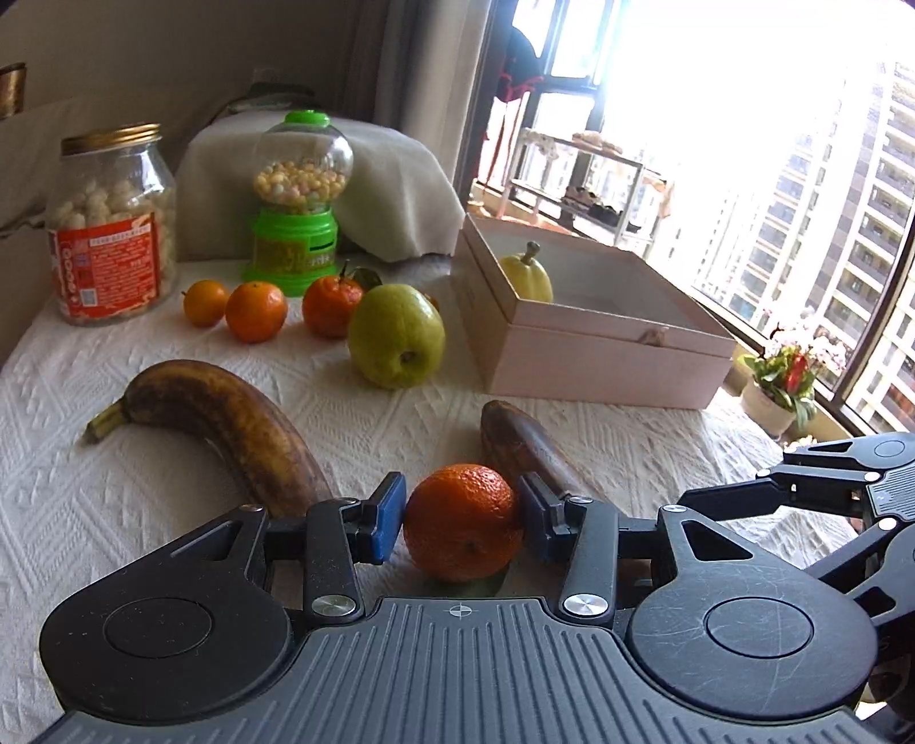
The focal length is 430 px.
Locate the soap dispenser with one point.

I don't see any soap dispenser in this image.

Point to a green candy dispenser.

<298, 209>

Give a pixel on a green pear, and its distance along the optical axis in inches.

<397, 335>, 9 inches

